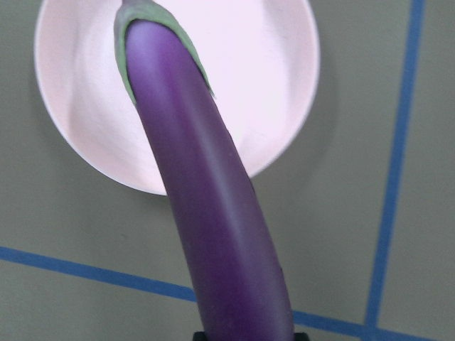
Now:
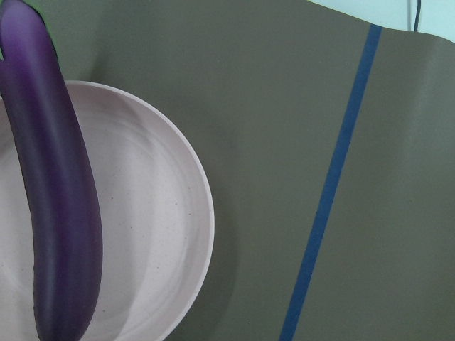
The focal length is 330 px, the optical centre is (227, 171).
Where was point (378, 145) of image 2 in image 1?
out of view
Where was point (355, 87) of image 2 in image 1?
out of view
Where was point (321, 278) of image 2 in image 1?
out of view
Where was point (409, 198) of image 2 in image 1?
out of view
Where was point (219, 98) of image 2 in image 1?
out of view
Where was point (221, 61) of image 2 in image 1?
out of view
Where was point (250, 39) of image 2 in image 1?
out of view
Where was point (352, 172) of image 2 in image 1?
out of view
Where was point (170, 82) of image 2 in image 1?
out of view
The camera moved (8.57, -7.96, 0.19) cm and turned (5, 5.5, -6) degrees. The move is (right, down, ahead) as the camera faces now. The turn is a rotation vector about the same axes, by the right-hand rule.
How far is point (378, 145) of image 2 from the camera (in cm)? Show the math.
Match in image 1: out of view, so can't triangulate
Depth by eye ≈ 26.8 cm
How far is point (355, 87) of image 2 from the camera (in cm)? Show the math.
Match in image 1: out of view, so can't triangulate
Depth by eye ≈ 27.2 cm
